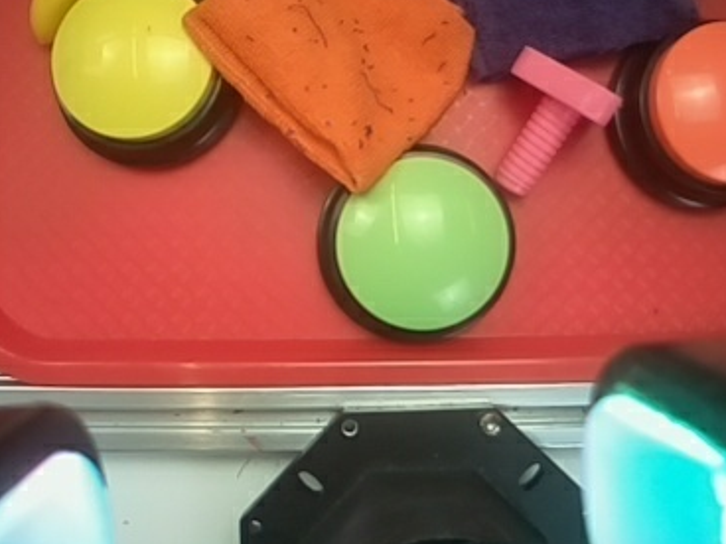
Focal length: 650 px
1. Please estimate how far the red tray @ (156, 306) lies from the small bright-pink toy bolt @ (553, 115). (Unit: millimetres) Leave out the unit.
191
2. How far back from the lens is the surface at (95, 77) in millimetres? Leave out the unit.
261
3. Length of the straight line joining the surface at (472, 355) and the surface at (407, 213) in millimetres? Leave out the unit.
69
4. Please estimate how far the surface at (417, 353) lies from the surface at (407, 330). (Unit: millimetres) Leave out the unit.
19
